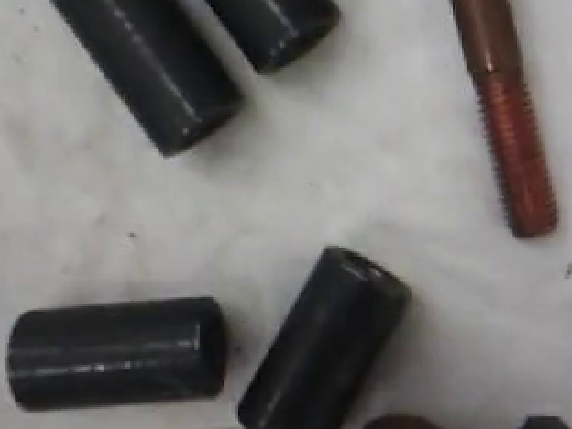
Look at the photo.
Which of these is closer to the viewer: pixel <176, 114> or pixel <233, 312>? -> pixel <176, 114>
Which of these is closer to the viewer: pixel <171, 176> or the loose bolt @ <479, 15>? -> loose bolt @ <479, 15>
How far away does pixel <237, 120> sit from the point where this was shot? Answer in mm. -> 158
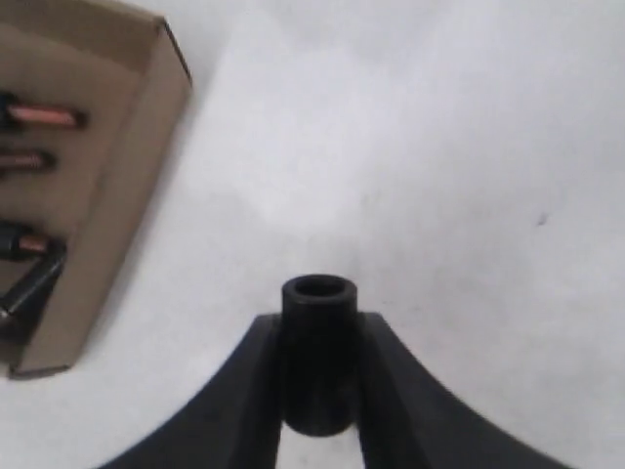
Which of these is closer to the viewer: pixel <377, 21> or the black sleeve @ <319, 304>? -> black sleeve @ <319, 304>
How far away does pixel <429, 223> sit from the point where this was shot? Answer in mm. -> 287
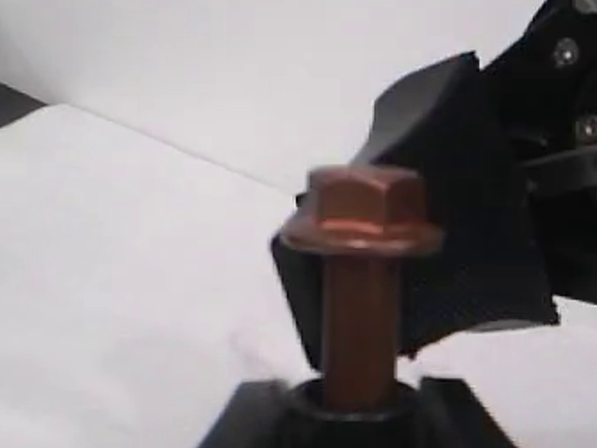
Which of these is closer to the viewer: pixel <100, 315> or the copper bolt @ <359, 291>? -> copper bolt @ <359, 291>
How far away does pixel <173, 252> sit from the point where this was shot? Answer in mm. -> 620
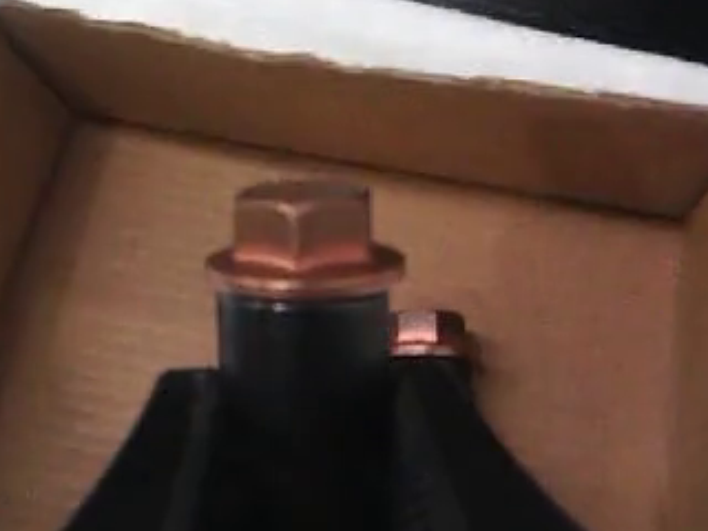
Which of these is closer to the viewer: pixel <288, 425> or pixel <673, 248>? -> pixel <288, 425>
How far away does pixel <89, 127> sit from the point where this was shot? Answer in mm. -> 285
